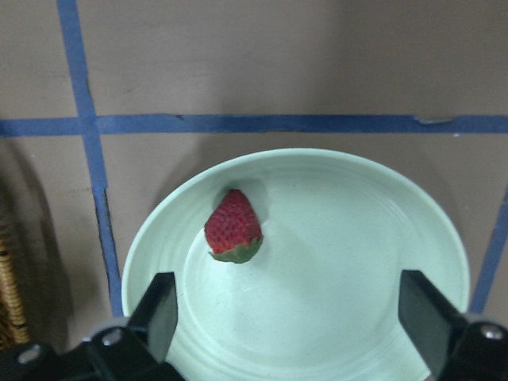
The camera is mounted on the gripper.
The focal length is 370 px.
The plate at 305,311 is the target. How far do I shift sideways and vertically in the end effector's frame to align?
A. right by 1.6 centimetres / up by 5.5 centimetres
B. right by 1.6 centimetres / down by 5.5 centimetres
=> B. right by 1.6 centimetres / down by 5.5 centimetres
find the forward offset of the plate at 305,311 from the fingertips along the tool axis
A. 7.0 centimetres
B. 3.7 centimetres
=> A. 7.0 centimetres
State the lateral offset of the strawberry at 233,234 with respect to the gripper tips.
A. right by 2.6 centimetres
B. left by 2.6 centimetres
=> B. left by 2.6 centimetres
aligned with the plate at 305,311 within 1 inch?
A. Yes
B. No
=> B. No
